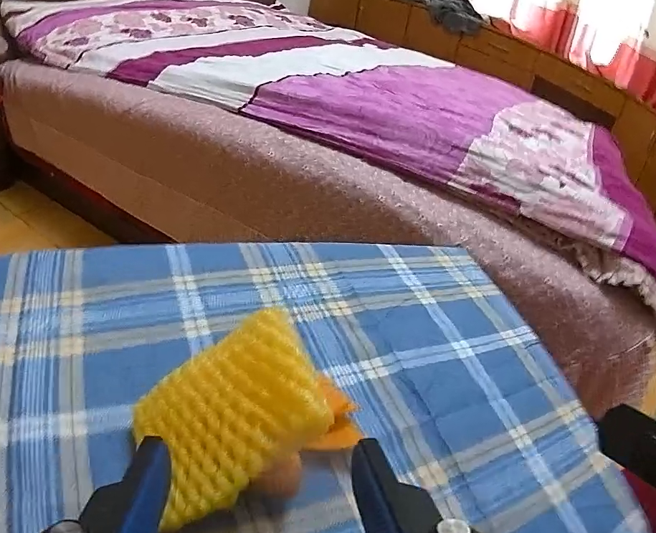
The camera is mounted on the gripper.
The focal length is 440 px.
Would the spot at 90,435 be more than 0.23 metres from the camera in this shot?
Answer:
No.
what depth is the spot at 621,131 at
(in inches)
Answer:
88.9 inches.
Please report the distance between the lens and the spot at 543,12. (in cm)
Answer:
243.6 centimetres.
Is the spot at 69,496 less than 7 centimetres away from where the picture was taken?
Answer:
No.
